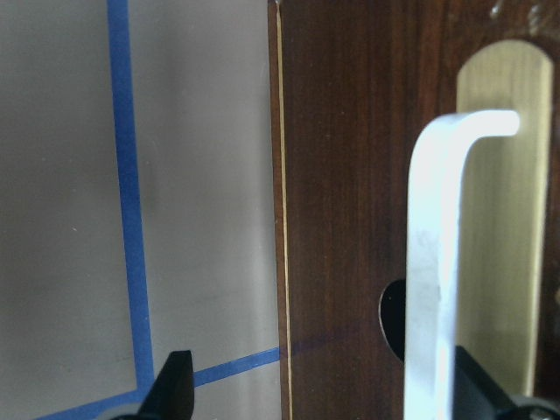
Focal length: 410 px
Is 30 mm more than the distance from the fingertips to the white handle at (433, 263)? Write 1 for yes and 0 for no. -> 0
